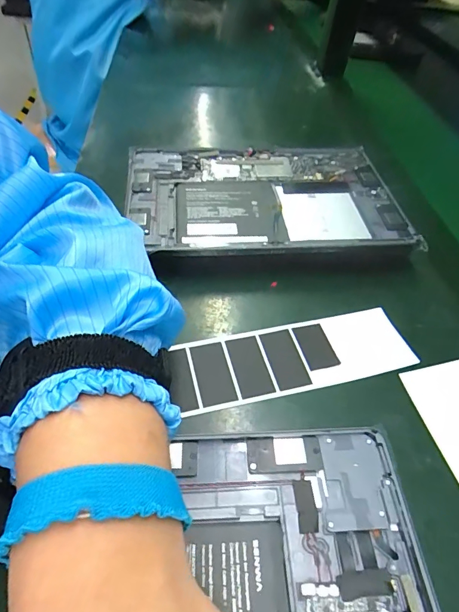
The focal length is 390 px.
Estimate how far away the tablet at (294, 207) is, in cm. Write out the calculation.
Edges: (125, 201), (397, 201)
True size ≈ 27.0 cm
Size in pixels = 397 - 125 = 272 px
Depth = focal length × true size / size in pixels = 390 × 27.0 / 272 = 38.7 cm
